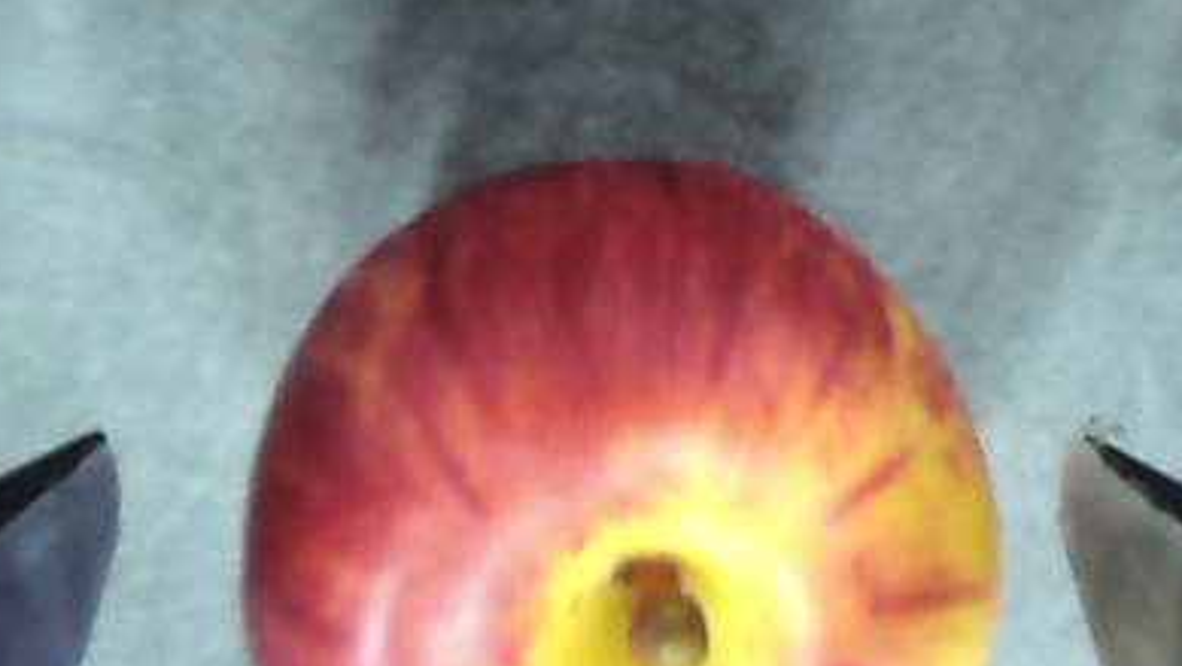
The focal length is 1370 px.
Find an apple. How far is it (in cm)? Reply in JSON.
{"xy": [621, 521], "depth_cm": 11.4}
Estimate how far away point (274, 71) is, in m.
0.17
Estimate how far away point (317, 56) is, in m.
0.17
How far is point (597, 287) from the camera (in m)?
0.12
